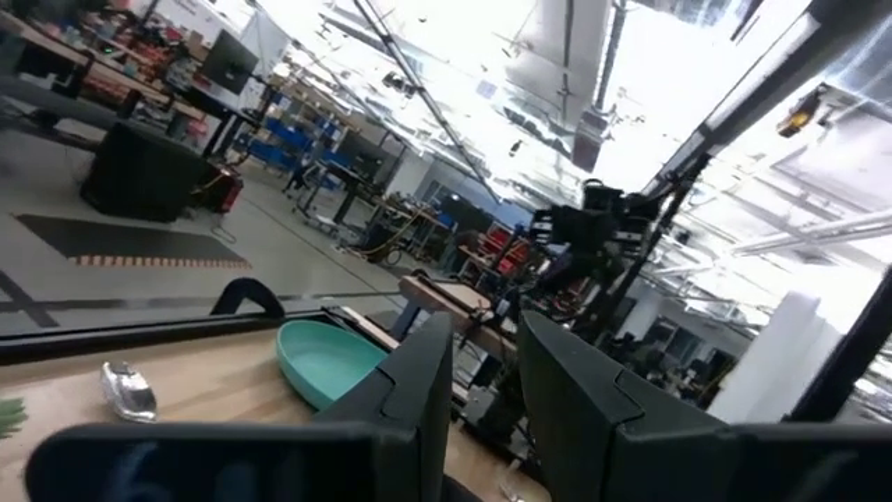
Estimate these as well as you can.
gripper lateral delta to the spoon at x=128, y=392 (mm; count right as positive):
-287
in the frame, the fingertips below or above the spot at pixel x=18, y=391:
above
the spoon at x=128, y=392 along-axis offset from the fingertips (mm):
224
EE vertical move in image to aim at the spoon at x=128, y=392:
down
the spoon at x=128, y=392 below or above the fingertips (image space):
below
